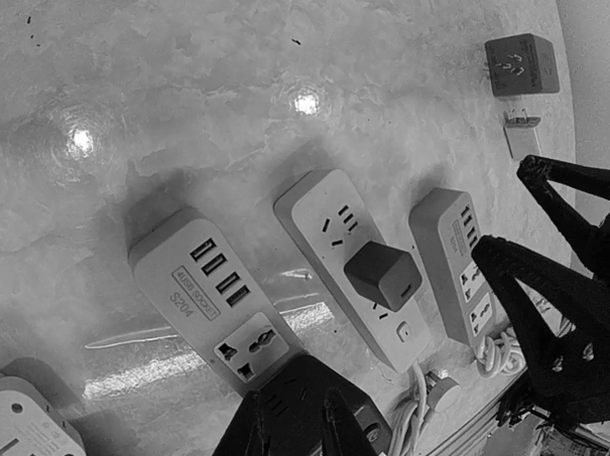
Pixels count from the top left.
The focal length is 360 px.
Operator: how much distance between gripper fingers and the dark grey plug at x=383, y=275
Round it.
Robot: 11 cm
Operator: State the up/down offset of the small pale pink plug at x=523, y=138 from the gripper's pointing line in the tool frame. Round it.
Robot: up by 3 cm
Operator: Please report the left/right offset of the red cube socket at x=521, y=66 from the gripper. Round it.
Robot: right by 23 cm
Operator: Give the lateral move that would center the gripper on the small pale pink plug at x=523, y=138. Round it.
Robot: right by 25 cm
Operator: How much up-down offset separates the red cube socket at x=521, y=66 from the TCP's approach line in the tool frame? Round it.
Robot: up by 11 cm
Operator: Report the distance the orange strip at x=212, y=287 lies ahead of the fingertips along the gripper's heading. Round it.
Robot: 8 cm
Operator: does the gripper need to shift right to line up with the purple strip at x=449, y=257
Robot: yes
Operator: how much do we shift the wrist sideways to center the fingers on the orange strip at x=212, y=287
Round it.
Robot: left by 4 cm
